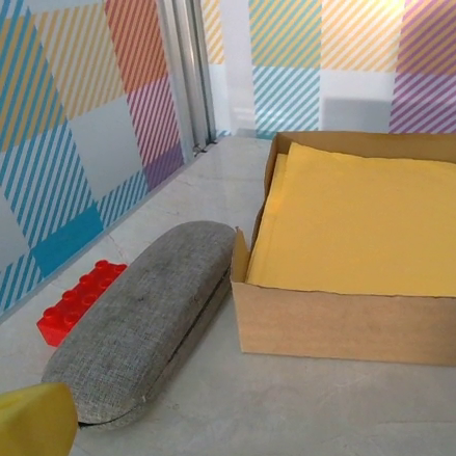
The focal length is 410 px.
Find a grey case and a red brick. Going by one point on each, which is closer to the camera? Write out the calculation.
Grey case: pixel (144, 313), depth ≈ 22.4 cm
Red brick: pixel (78, 301), depth ≈ 25.5 cm
Compare the depths: 22.4 < 25.5
Closer: grey case
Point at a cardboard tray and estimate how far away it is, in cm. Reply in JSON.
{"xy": [405, 224], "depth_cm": 29.5}
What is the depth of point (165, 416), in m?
0.213
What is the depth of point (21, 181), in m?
0.344
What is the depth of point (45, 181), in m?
0.367
